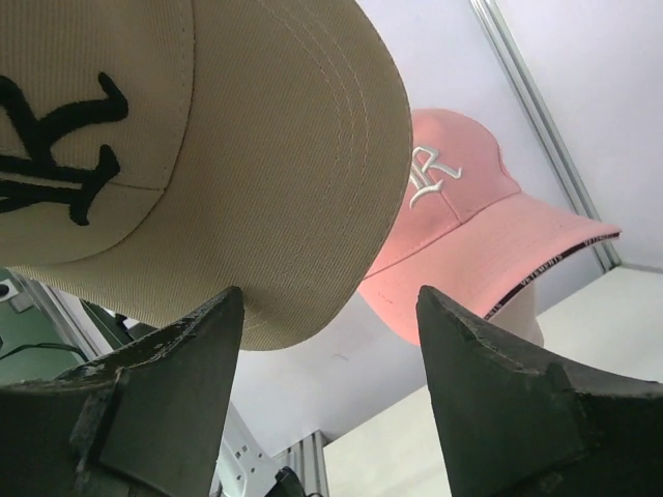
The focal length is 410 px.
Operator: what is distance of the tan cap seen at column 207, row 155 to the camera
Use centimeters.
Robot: 13.9 centimeters
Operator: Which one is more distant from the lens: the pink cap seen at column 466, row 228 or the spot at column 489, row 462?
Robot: the pink cap seen at column 466, row 228
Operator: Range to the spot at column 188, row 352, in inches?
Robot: 3.5 inches
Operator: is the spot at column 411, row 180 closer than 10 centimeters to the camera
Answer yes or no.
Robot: no
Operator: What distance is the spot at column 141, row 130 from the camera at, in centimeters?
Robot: 12.9 centimeters
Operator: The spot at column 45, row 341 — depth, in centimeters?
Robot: 77.5 centimeters
